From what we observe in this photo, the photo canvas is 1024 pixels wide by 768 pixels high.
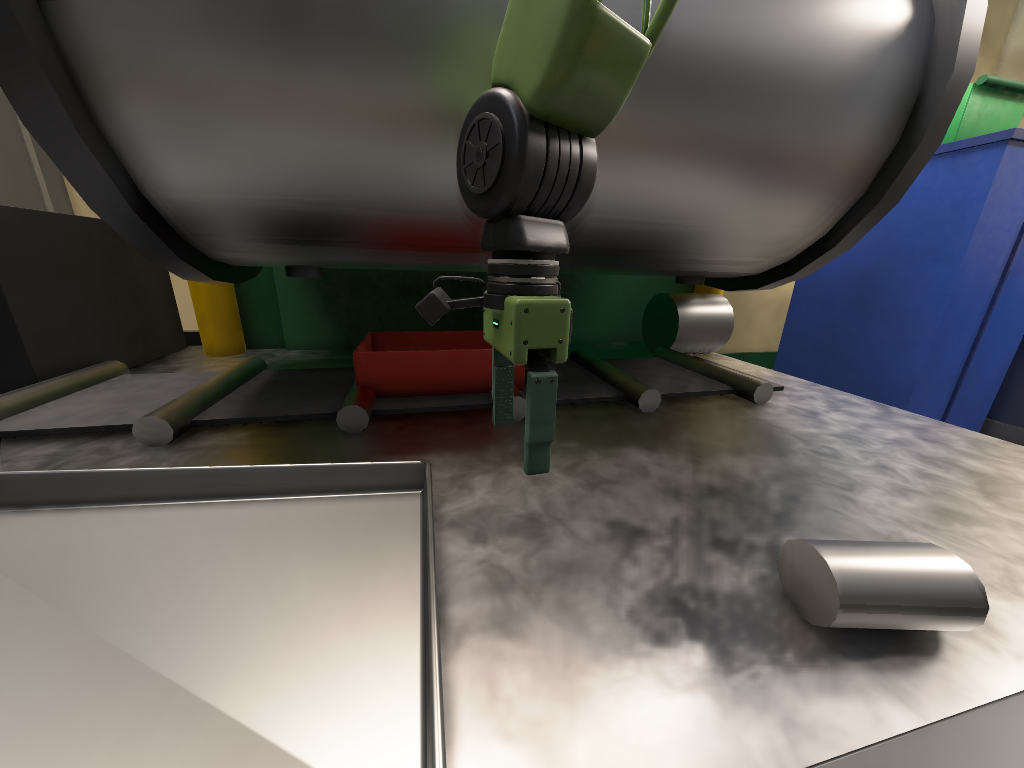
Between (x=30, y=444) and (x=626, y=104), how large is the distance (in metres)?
1.102

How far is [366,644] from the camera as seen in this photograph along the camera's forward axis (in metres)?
0.288

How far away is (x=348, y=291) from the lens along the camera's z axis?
1.248 meters

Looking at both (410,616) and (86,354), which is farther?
(86,354)

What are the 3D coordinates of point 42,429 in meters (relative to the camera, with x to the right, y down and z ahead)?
(-0.764, 0.074, 0.599)

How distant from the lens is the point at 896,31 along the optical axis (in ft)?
2.099

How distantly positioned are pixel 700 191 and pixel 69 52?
0.921 metres

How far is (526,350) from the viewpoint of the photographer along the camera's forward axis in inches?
11.47

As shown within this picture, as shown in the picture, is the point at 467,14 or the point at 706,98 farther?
the point at 706,98

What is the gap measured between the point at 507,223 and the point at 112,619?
43.6 cm

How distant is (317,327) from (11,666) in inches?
44.44

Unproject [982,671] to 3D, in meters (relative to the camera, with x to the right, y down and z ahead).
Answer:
(0.374, 0.229, 0.293)

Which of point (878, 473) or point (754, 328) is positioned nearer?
point (878, 473)

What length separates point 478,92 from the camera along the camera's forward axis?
1.752 feet

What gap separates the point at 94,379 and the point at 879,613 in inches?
52.24

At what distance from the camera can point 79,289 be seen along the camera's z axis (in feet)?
2.759

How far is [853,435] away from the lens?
71.8cm

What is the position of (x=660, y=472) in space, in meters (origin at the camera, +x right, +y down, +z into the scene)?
(0.229, 0.136, 0.567)

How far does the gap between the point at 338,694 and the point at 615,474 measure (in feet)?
1.373

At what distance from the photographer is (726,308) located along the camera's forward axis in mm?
1276

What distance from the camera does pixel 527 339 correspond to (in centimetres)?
28.9

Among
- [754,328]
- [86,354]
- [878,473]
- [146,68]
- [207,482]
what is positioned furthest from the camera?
[754,328]

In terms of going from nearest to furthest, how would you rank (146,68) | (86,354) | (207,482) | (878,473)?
(207,482)
(146,68)
(878,473)
(86,354)
